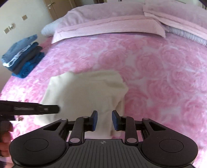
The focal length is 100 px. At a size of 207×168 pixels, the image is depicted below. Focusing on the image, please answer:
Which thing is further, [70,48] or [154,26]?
[70,48]

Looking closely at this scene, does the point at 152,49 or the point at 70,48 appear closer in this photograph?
the point at 152,49

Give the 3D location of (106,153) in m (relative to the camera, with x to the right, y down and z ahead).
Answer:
(0.004, 0.037, 0.047)

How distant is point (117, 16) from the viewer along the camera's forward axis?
40.8 centimetres

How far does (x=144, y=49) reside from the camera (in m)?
0.359

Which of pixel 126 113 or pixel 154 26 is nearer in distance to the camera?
pixel 126 113

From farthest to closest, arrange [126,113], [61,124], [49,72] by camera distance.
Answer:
[49,72]
[126,113]
[61,124]

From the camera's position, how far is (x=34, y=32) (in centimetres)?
124.4

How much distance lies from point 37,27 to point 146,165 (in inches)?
81.64

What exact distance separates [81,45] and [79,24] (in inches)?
6.69

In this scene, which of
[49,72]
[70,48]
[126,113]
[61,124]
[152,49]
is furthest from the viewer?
[70,48]

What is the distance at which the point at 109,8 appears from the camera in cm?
42.5

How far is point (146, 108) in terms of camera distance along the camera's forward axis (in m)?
0.223

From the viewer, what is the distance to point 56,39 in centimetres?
61.8

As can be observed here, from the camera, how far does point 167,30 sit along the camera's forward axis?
0.380 m

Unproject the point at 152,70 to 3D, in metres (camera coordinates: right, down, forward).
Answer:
(0.180, -0.065, 0.293)

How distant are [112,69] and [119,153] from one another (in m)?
0.310

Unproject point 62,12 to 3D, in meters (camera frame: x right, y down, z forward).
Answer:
(-0.662, -1.371, 1.222)

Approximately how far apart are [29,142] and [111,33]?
588mm

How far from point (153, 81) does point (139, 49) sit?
173 mm

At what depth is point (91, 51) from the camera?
42.9 cm

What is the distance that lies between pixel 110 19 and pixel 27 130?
0.643 m

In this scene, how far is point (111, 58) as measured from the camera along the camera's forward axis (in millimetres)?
369
